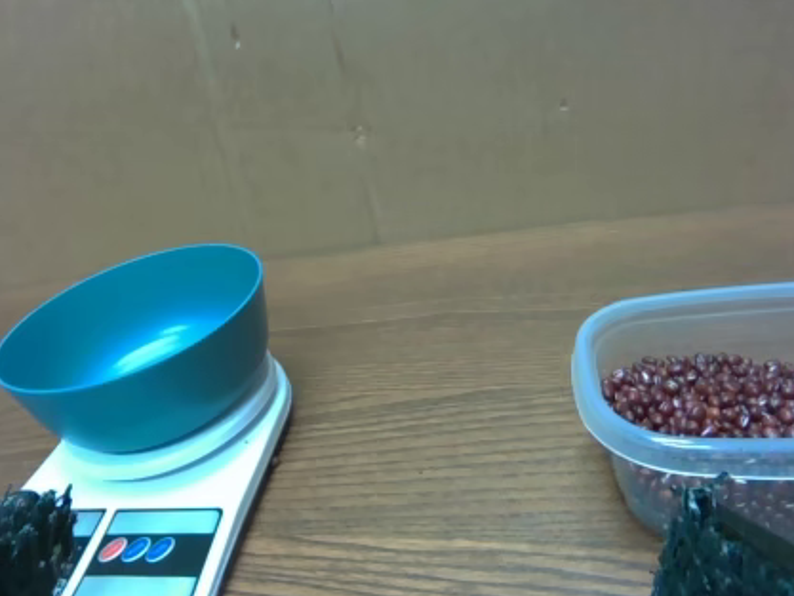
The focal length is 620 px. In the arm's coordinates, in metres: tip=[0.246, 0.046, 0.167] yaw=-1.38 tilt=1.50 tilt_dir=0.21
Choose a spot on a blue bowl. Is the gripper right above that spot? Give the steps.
Blue bowl: at (117, 345)
Going straight down, the gripper lands: below the picture
Error right in the picture ≈ -0.216 m
Error up in the picture ≈ 0.302 m
Picture right, in the arm's axes = (cos(yaw), sin(yaw)) = (cos(-1.38), sin(-1.38)) = (0.190, -0.982)
Picture up, in the arm's axes = (-sin(yaw), cos(yaw)) = (0.982, 0.190)
Move = error right * picture right + error up * picture up = -0.216 * (0.190, -0.982) + 0.302 * (0.982, 0.190) = (0.256, 0.269) m
New position = tip + move = (0.246, 0.046) + (0.256, 0.269) = (0.502, 0.315) m
Distance to move = sqrt(0.256^2 + 0.269^2) = 0.371 m
Lined up (within 0.02 m)? 0.371 >= 0.02, so no
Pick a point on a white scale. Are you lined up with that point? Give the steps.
White scale: at (162, 501)
Going straight down, the gripper lands: below the picture
Error right in the picture ≈ -0.152 m
Error up in the picture ≈ 0.176 m
Picture right, in the arm's axes = (cos(yaw), sin(yaw)) = (cos(-1.38), sin(-1.38)) = (0.190, -0.982)
Picture up, in the arm's axes = (-sin(yaw), cos(yaw)) = (0.982, 0.190)
Move = error right * picture right + error up * picture up = -0.152 * (0.190, -0.982) + 0.176 * (0.982, 0.190) = (0.144, 0.183) m
New position = tip + move = (0.246, 0.046) + (0.144, 0.183) = (0.390, 0.229) m
Distance to move = sqrt(0.144^2 + 0.183^2) = 0.233 m
Lined up (within 0.02 m)? 0.233 >= 0.02, so no
